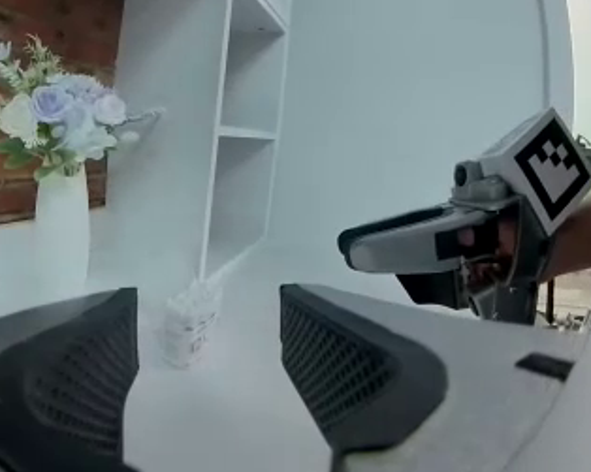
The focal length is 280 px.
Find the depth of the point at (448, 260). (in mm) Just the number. 201
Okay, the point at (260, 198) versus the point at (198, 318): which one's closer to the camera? point at (198, 318)
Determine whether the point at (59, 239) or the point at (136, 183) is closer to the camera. point at (59, 239)
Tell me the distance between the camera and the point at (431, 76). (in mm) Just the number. 588
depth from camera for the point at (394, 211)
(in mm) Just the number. 681
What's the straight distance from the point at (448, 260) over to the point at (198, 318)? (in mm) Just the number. 226
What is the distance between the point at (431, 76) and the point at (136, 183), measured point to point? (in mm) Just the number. 674
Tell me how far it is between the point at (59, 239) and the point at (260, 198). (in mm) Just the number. 441
